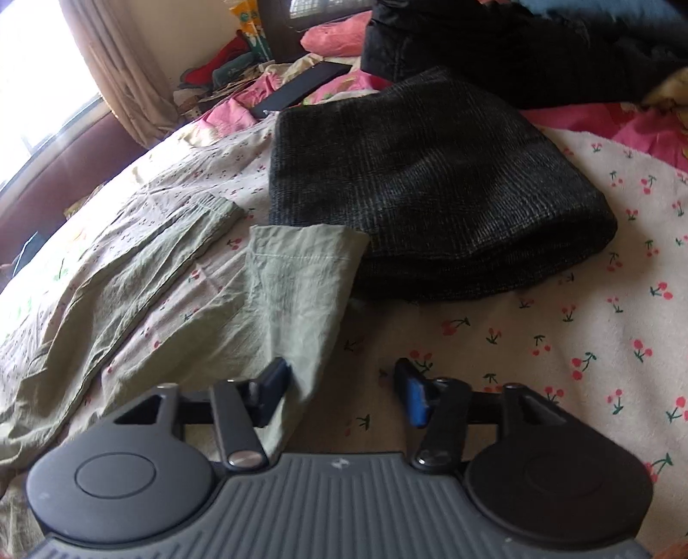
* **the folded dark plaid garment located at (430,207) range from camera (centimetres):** 18
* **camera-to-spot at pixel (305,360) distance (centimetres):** 14
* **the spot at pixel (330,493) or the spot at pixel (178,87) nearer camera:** spot at pixel (330,493)
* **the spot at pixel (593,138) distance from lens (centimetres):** 19
